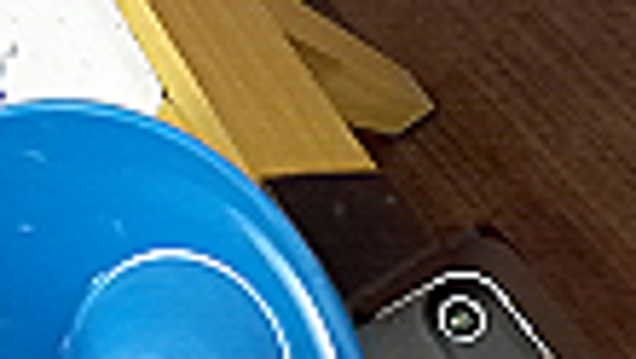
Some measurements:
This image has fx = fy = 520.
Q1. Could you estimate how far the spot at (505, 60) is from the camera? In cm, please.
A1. Around 88.8 centimeters.

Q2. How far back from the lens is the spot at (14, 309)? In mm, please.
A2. Its depth is about 163 millimeters.

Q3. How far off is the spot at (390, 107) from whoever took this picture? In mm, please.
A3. Its depth is about 733 millimeters.

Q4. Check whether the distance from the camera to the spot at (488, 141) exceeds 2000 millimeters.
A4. No.

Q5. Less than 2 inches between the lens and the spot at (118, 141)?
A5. No.

